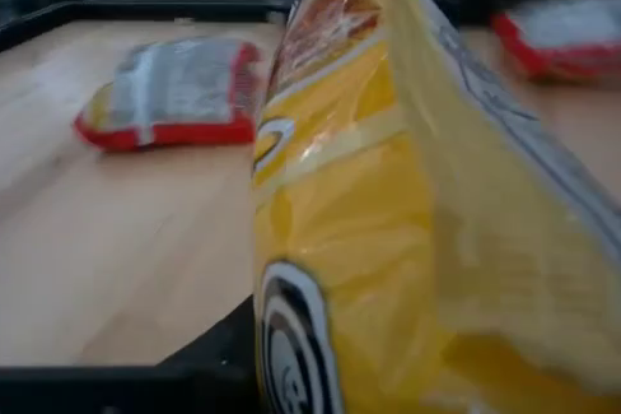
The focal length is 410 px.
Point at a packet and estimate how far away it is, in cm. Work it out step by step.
Pixel: (177, 101)
Endpoints: (92, 98), (255, 88)
Size in the image = sqrt((255 - 92)**2 + (98 - 88)**2) = 163 px
True size ~ 11.6 cm
Depth = focal length * true size / size in the image = 410 * 11.6 / 163 = 29.2 cm
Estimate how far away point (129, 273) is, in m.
0.208
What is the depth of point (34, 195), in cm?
26.3
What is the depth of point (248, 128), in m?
0.282
